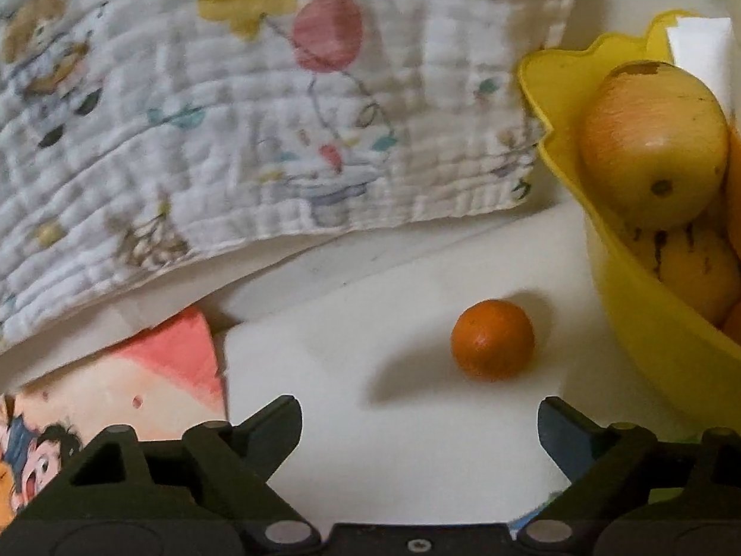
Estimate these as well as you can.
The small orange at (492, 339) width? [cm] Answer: Something like 3.4 centimeters.
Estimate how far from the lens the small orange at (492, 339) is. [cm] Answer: 17.3 centimeters or so.
